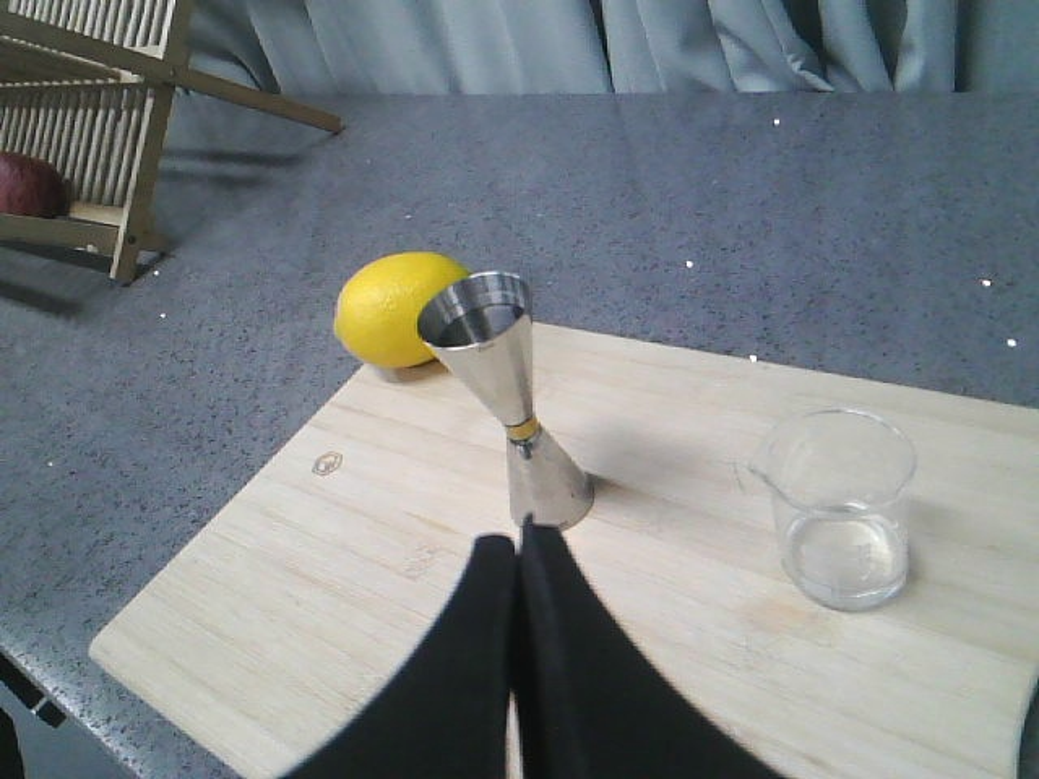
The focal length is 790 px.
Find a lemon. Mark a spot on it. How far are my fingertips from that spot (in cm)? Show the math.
Where the fingertips would meet: at (530, 588), depth ≈ 11.7 cm
Lemon: at (383, 296), depth ≈ 44.4 cm
Ahead = object depth - fingertip depth = 44.4 - 11.7 = 32.7 cm
Right of the fingertips ≈ -8.0 cm
Down from the fingertips ≈ -7.4 cm
Distance = sqrt(ahead^2 + right^2 + down^2) = sqrt(32.7^2 + (-8.0)^2 + (-7.4)^2) = 34.5 cm
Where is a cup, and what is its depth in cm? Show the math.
Position in the image: (849, 550)
Edges: (815, 411), (881, 603)
Size in the image = sqrt((881 - 815)^2 + (603 - 411)^2) = 203 px
Real size ≈ 7.5 cm
Depth = focal length * real size / size in the image = 790 * 7.5 / 203 = 29.2 cm
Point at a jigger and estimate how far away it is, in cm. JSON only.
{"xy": [474, 325], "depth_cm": 32.3}
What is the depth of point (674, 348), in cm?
43.0
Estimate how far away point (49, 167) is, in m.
0.805
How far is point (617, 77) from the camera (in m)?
0.730
